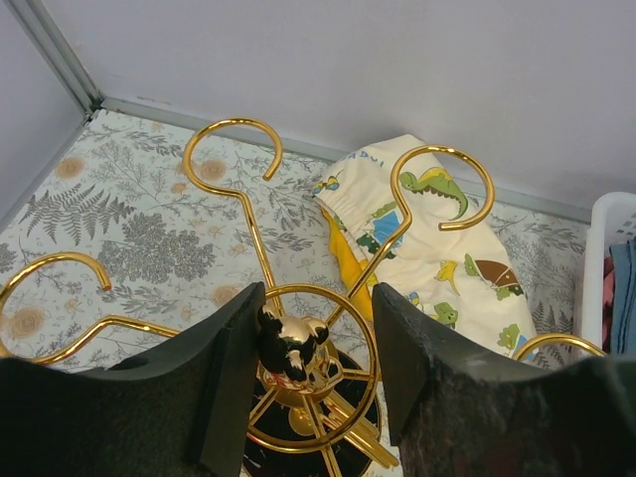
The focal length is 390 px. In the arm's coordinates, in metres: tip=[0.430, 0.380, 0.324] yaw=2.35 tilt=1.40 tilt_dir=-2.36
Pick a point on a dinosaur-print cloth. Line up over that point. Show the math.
Dinosaur-print cloth: pixel (455, 275)
Where the gripper would land: (325, 405)
Error right in the picture ≈ 0.150 m
Error up in the picture ≈ 0.135 m
Picture right, in the arm's axes = (cos(yaw), sin(yaw)) = (cos(2.35), sin(2.35)) = (-0.703, 0.711)
Picture up, in the arm's axes = (-sin(yaw), cos(yaw)) = (-0.711, -0.703)
Move = error right × picture right + error up × picture up = 0.150 × (-0.703, 0.711) + 0.135 × (-0.711, -0.703) = (-0.201, 0.012) m
New position = tip + move = (0.430, 0.380) + (-0.201, 0.012) = (0.229, 0.392) m
Distance to move = √((-0.201)² + 0.012²) = 0.201 m
Lined up to begin with (within 0.02 m)? 0.201 ≥ 0.02, so no
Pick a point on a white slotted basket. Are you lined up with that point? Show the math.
White slotted basket: pixel (612, 226)
Where the gripper would land: (325, 405)
Error right in the picture ≈ 0.331 m
Error up in the picture ≈ 0.182 m
Picture right, in the arm's axes = (cos(yaw), sin(yaw)) = (cos(2.35), sin(2.35)) = (-0.703, 0.711)
Picture up, in the arm's axes = (-sin(yaw), cos(yaw)) = (-0.711, -0.703)
Move = error right × picture right + error up × picture up = 0.331 × (-0.703, 0.711) + 0.182 × (-0.711, -0.703) = (-0.362, 0.107) m
New position = tip + move = (0.430, 0.380) + (-0.362, 0.107) = (0.068, 0.487) m
Distance to move = √((-0.362)² + 0.107²) = 0.377 m
Lined up (within 0.02 m)? 0.377 ≥ 0.02, so no
